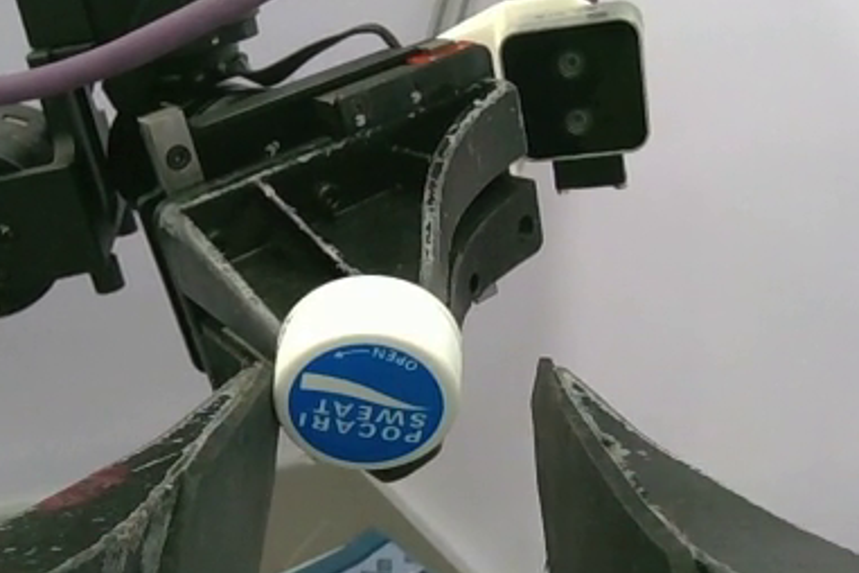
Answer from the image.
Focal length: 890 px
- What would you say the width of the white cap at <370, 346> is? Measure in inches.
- 1.1 inches, roughly.
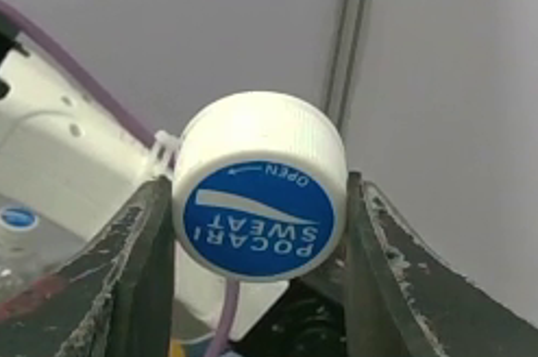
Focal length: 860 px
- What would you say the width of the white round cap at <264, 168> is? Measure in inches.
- 1.1 inches, roughly.
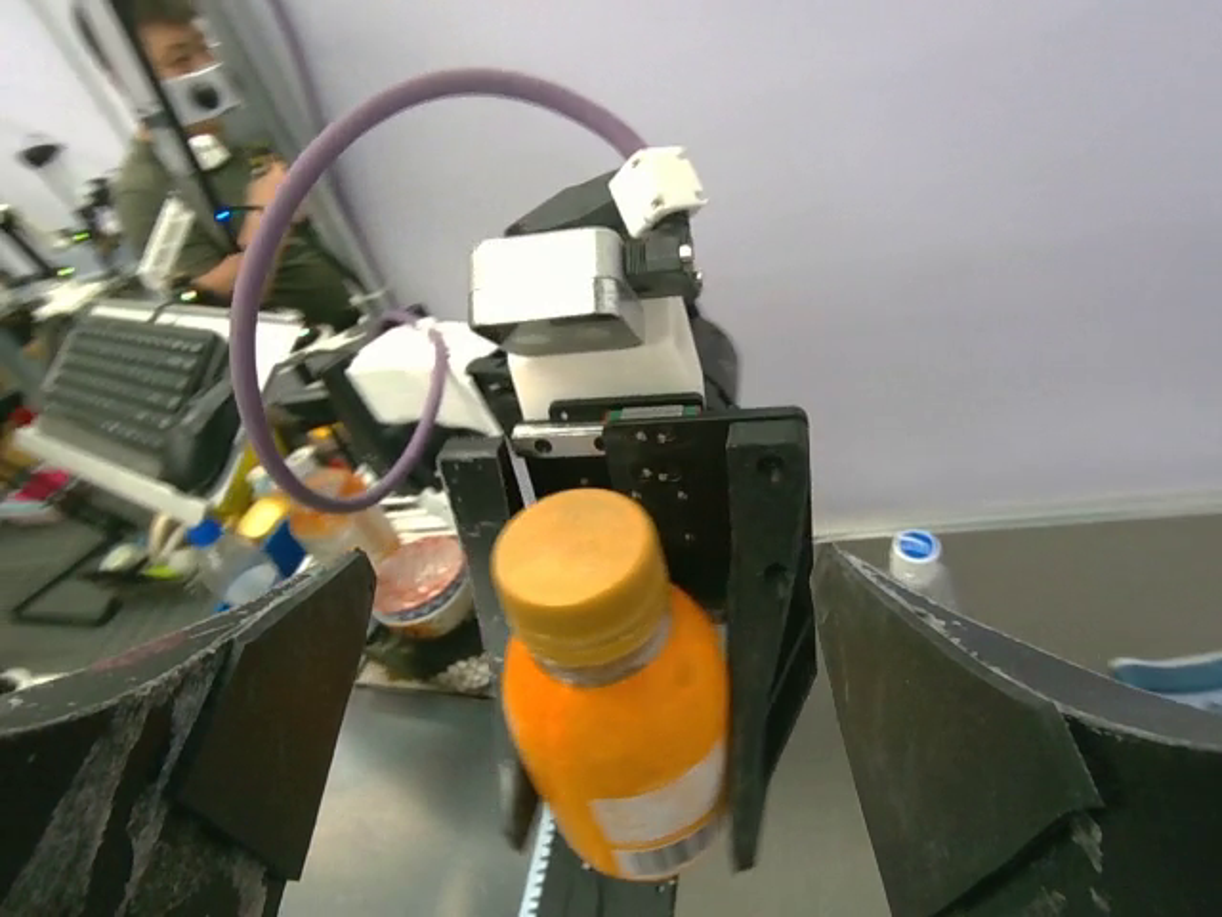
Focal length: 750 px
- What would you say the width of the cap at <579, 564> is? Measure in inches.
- 1.5 inches, roughly.
